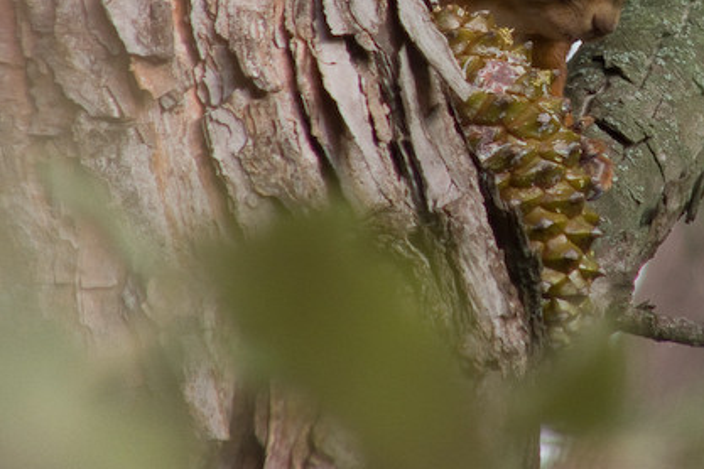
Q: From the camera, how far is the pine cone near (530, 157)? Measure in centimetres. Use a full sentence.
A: The estimated depth of the pine cone near (530, 157) from the camera is 51 centimetres.
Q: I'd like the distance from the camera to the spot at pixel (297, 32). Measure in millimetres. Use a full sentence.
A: The spot at pixel (297, 32) is at a depth of 463 millimetres.
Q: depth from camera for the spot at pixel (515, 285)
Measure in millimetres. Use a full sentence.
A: The range from the camera to the spot at pixel (515, 285) is 483 millimetres.
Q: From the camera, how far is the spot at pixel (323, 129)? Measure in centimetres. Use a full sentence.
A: The depth of the spot at pixel (323, 129) is 46 centimetres.
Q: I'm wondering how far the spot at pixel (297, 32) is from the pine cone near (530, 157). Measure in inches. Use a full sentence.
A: The 3D distance between the pine cone near (530, 157) and the spot at pixel (297, 32) comes to 3 inches.
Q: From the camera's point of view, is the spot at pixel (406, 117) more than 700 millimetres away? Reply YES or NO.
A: NO
